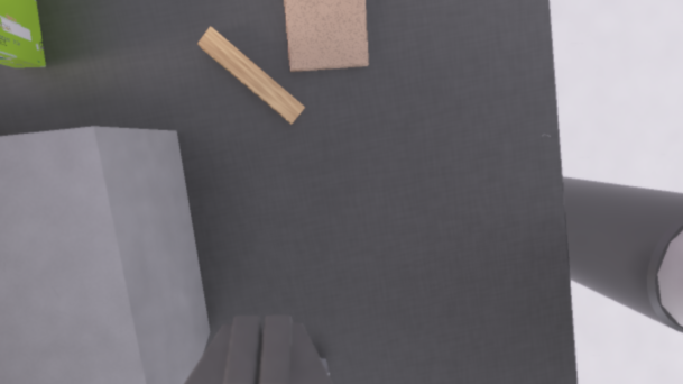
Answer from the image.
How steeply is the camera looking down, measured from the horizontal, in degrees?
80 deg
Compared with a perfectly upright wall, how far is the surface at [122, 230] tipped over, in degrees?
0 deg
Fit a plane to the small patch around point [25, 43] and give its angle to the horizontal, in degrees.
90 deg
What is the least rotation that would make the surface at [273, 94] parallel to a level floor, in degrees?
0 deg
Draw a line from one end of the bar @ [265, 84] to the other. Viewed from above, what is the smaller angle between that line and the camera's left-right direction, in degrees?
40 deg
